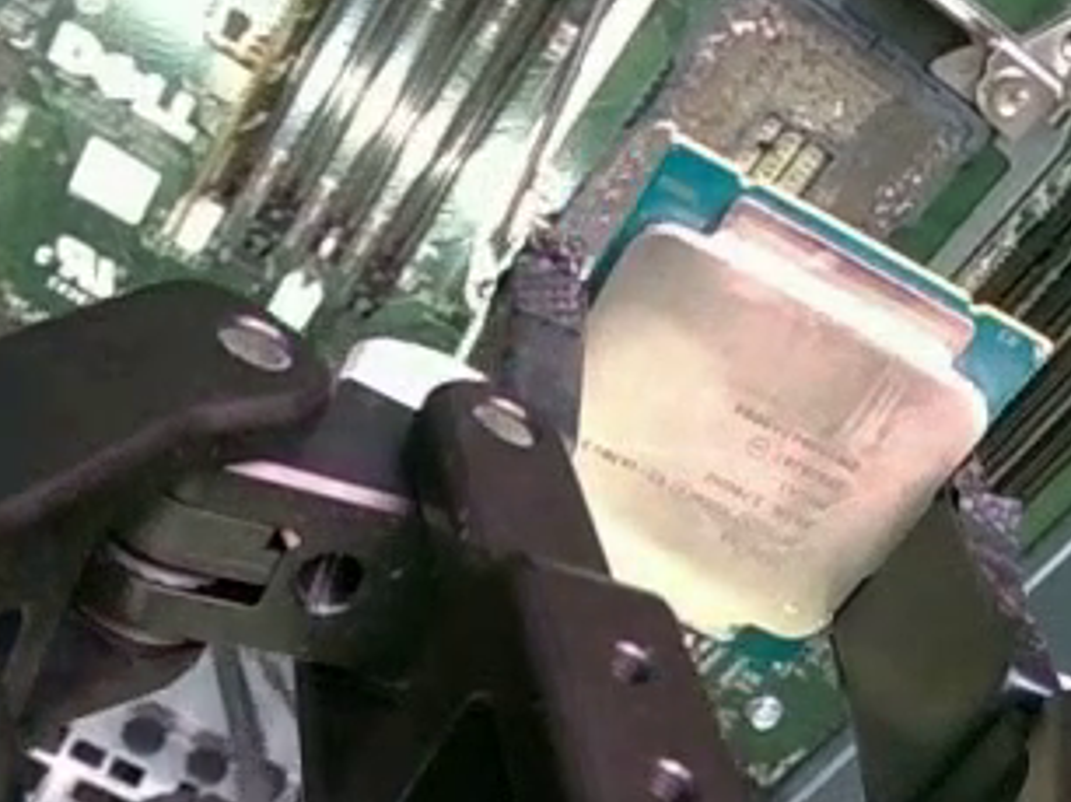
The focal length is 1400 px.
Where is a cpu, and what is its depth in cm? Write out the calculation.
Pixel: (796, 372)
Edges: (583, 317), (920, 511)
Size in pixels = sqrt((920 - 583)^2 + (511 - 317)^2) = 389 px
True size ≈ 4.2 cm
Depth = focal length * true size / size in pixels = 1400 * 4.2 / 389 = 15.1 cm
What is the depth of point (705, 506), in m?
0.150
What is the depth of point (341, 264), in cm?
24.7
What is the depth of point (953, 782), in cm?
12.9
